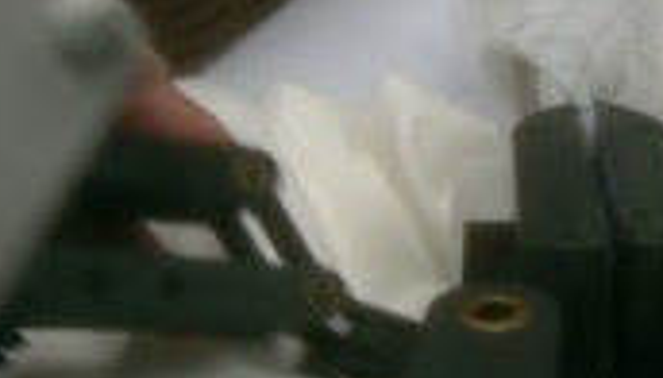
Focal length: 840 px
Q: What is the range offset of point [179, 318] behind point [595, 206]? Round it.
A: It's 5 cm farther away.
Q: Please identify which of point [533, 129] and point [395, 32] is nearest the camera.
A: Pretty sure it's point [533, 129].
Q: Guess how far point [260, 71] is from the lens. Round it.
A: 33 cm or so.
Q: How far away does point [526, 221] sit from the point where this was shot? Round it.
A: The camera is 8 cm from point [526, 221].
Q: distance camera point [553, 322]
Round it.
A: It's 7 cm away.
